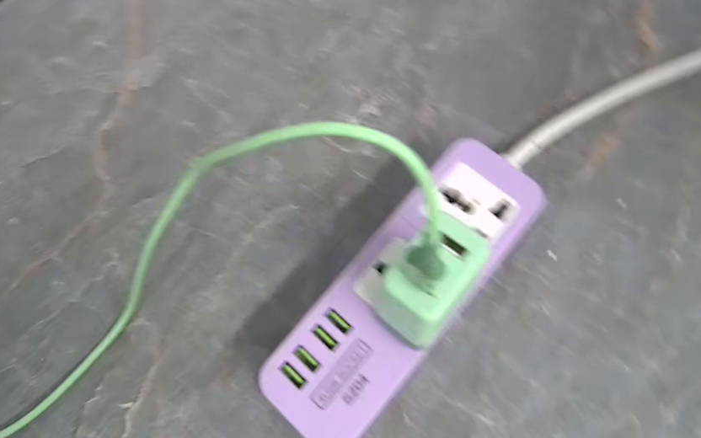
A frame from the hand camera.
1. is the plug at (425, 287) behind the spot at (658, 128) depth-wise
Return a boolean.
False
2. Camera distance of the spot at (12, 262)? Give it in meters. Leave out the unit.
0.29
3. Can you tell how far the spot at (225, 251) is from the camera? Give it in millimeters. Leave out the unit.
303
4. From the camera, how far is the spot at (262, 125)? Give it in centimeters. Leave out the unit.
33
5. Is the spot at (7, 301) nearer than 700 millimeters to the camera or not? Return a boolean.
True
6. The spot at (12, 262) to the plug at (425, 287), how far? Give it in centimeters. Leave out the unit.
23
